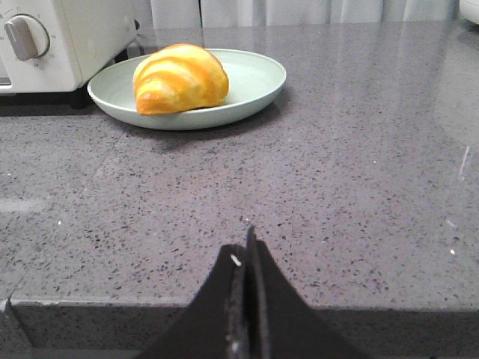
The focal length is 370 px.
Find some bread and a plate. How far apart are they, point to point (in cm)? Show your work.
Bread: at (182, 78), depth ~ 28.4 cm
Plate: at (257, 76), depth ~ 41.2 cm
Difference across the image ~ 7.3 cm
Depth difference = 41.2 - 28.4 = 12.8 cm
Total distance = sqrt(difference across the image**2 + depth difference**2) = sqrt(7.3**2 + 12.8**2) = 14.7 cm
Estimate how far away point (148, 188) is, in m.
0.25
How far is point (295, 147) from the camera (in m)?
0.30
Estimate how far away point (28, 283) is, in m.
0.19
